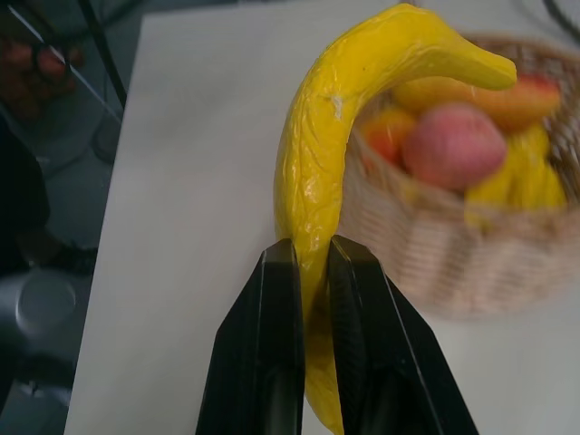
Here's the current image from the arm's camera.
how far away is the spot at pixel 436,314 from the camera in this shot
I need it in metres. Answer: 0.241 m.
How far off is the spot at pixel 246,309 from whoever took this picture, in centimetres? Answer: 6.7 cm.
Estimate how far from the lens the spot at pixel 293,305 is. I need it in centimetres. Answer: 6.6 cm.
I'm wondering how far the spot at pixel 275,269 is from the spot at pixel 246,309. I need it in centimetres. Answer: 1.0 cm.
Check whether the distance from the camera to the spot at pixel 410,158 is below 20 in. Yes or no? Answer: Yes.
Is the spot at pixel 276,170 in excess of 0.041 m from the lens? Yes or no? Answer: Yes.
